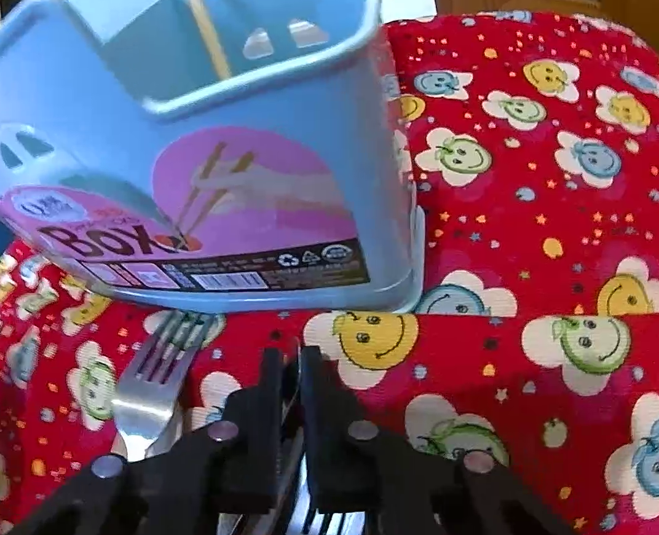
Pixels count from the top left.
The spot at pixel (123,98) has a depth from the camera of 62 millimeters.
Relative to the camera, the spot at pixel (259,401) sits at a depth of 91 millimeters.
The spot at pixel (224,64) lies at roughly 102 millimeters from the camera.
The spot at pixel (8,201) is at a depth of 102 millimeters.
